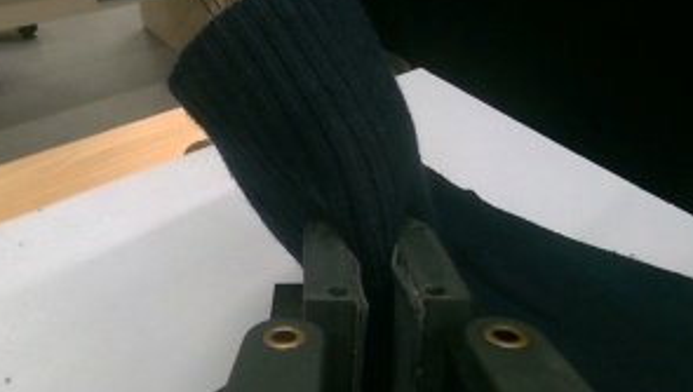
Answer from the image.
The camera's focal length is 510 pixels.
between the surface at (431, 327) and the surface at (52, 123) which is further from camera
Return JSON.
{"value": "surface at (52, 123)"}
between the surface at (546, 66) and the surface at (175, 57) which is further from camera
Return JSON.
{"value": "surface at (175, 57)"}
between the surface at (118, 24) and the surface at (670, 207) which is further from camera
Return JSON.
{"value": "surface at (118, 24)"}
